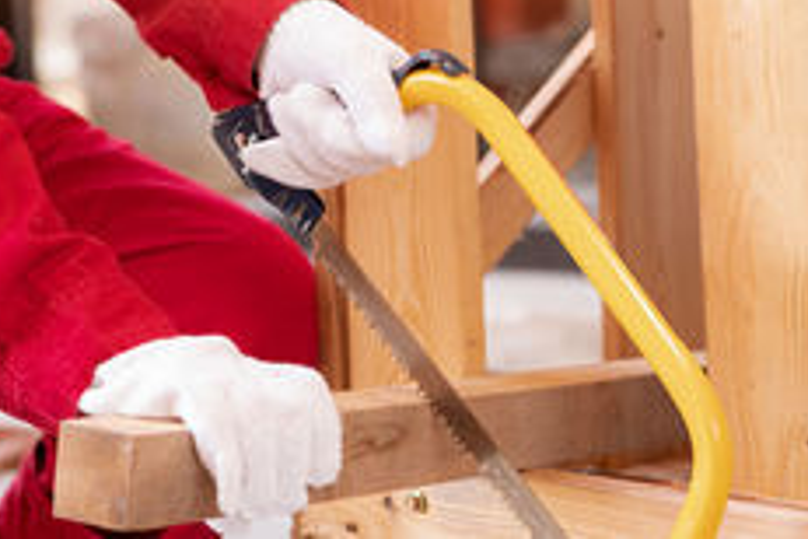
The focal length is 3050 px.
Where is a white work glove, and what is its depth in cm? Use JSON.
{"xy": [334, 99], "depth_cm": 185.7}
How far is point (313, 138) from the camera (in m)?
1.850
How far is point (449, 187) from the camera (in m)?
2.082
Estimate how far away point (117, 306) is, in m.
1.700
